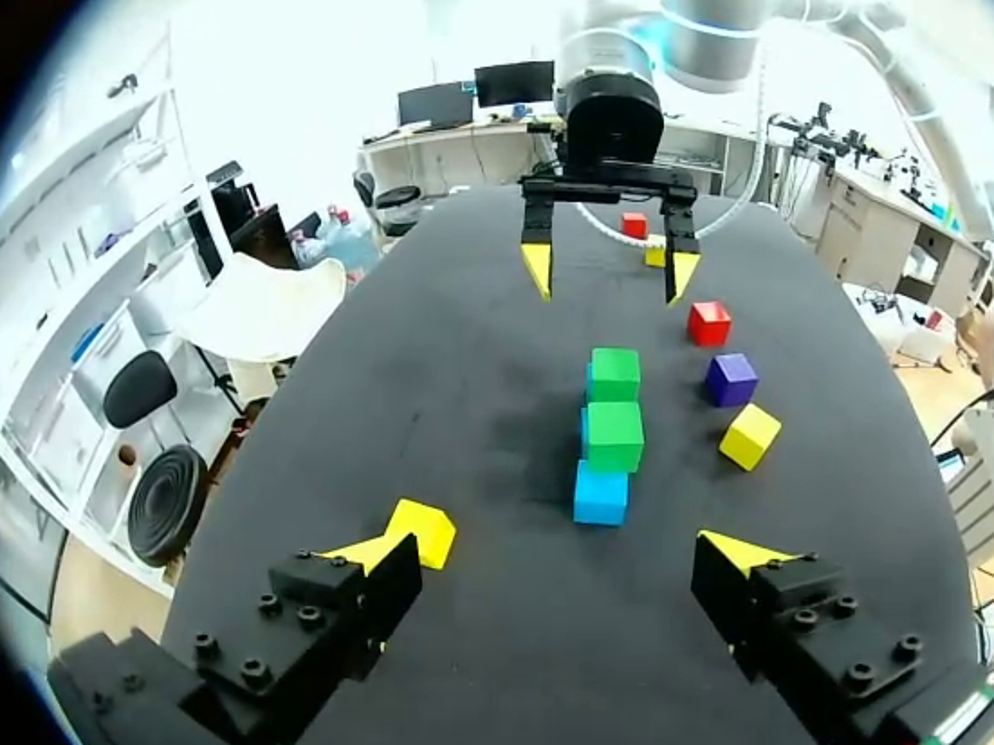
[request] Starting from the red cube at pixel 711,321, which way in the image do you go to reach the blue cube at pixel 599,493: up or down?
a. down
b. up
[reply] a
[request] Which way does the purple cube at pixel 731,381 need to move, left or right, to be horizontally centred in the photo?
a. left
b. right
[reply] a
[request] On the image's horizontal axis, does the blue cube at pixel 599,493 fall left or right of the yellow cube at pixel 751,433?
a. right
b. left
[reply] b
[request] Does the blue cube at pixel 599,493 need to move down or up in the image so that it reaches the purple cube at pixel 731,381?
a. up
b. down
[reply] a
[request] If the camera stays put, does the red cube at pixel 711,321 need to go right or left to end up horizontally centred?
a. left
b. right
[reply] a
